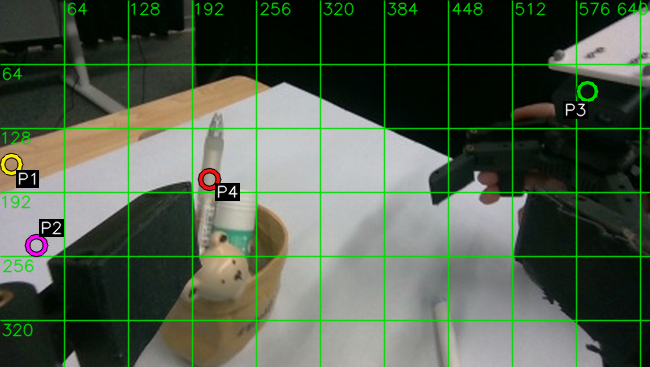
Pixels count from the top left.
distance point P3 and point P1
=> Just about 49.5cm.
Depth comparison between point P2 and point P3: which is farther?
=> The more distant is point P2.
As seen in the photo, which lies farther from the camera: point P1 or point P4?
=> The farther one is point P1.
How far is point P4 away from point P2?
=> I get 16.6cm.
